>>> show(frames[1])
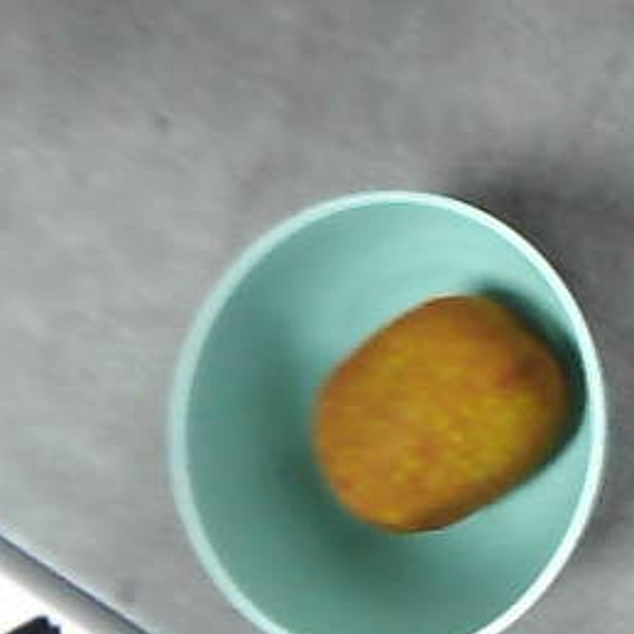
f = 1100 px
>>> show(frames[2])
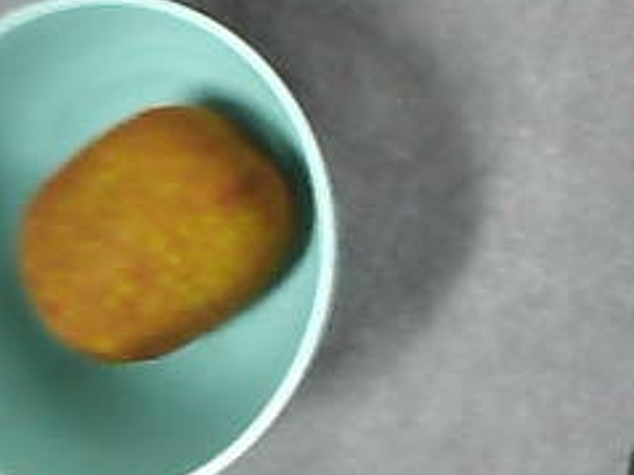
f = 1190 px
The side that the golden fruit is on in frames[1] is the right.
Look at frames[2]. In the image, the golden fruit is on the left.
